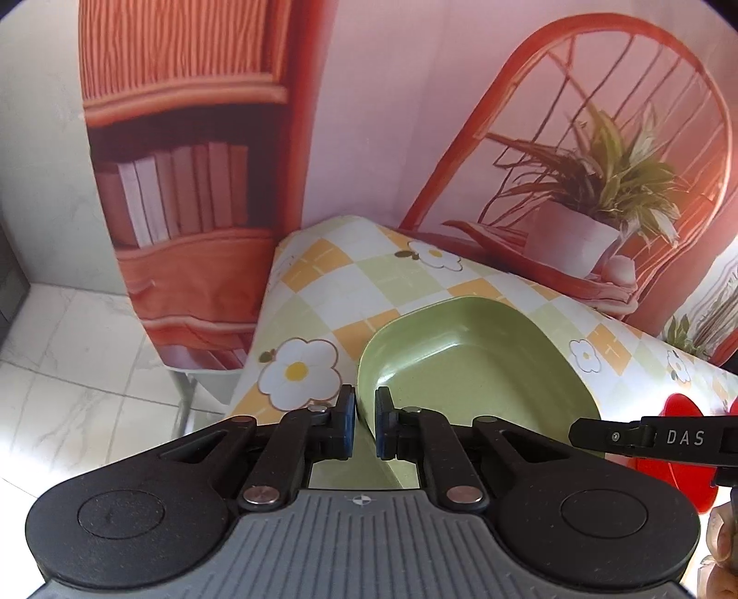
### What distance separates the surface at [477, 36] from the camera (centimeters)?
19

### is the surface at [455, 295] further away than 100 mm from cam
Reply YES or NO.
YES

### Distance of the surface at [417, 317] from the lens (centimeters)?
20

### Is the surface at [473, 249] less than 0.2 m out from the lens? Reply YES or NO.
NO

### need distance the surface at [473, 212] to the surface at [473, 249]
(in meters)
0.05

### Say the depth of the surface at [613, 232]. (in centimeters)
35

